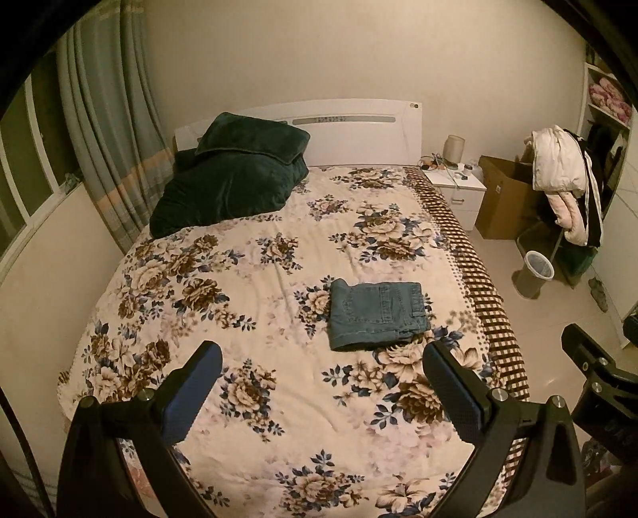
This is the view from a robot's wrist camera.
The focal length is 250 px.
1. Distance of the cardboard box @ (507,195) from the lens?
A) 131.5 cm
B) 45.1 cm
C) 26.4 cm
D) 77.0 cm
A
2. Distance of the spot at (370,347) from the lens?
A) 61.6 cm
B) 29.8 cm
A
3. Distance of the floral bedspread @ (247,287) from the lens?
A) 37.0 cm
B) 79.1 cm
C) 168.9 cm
B
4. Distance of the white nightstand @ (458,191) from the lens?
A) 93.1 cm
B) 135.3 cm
B
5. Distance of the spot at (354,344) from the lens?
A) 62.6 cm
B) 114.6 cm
A
